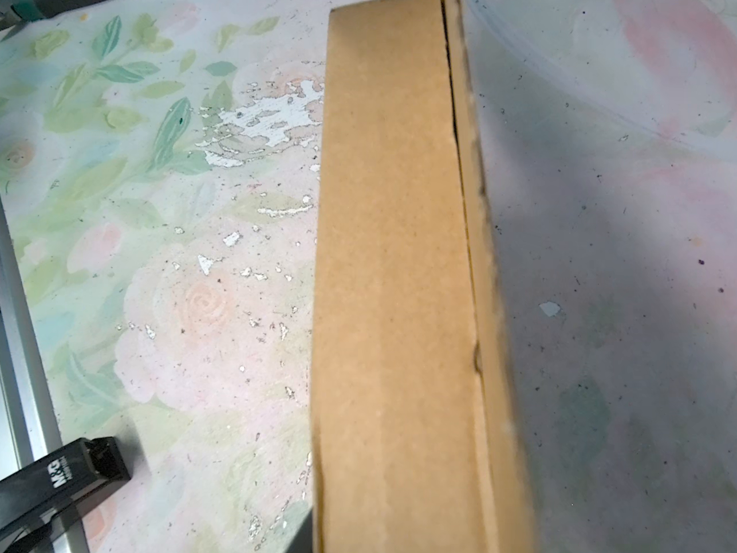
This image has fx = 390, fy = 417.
Is the spot at (89, 98) set back farther from the camera than the spot at (694, 520)?
yes
Is the spot at (491, 93) in excess of 0.14 m from the lens?
yes
Work out how far the spot at (694, 520) is from the spot at (570, 207). Reply in plain English.
That's roughly 0.186 m.
